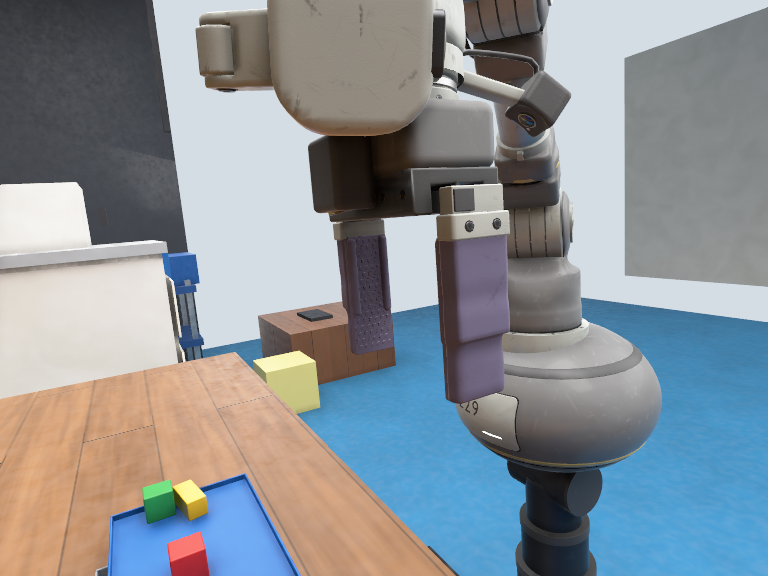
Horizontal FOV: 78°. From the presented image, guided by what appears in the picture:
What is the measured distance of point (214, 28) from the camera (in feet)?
0.63

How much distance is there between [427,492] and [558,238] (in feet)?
5.98

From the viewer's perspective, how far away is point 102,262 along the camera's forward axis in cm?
169.4

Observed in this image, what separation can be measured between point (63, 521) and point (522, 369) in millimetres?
754

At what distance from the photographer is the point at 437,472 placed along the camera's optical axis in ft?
7.81

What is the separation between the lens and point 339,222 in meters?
0.30

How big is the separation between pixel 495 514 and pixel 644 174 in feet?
22.70

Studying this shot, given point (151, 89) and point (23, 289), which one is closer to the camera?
point (23, 289)

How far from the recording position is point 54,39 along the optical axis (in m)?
3.80

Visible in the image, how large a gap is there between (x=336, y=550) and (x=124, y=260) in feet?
4.85

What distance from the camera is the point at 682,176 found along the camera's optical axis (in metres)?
6.83

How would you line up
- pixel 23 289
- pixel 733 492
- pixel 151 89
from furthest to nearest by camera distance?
pixel 151 89 > pixel 733 492 > pixel 23 289

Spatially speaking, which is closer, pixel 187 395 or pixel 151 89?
pixel 187 395

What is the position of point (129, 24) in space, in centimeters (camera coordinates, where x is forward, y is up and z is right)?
(403.2, 224.3, -216.7)

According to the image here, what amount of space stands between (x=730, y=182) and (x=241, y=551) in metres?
7.67

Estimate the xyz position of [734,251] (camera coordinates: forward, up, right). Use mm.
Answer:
(6379, 492, 4720)

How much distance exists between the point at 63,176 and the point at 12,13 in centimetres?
124.5

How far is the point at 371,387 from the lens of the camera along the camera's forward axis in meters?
3.63

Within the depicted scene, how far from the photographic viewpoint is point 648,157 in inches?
284.07

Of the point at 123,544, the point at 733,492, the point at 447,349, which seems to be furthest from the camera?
the point at 733,492

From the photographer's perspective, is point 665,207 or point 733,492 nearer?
point 733,492

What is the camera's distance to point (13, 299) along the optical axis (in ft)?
5.19

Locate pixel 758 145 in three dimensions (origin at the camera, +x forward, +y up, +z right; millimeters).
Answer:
(5976, 1798, 4725)
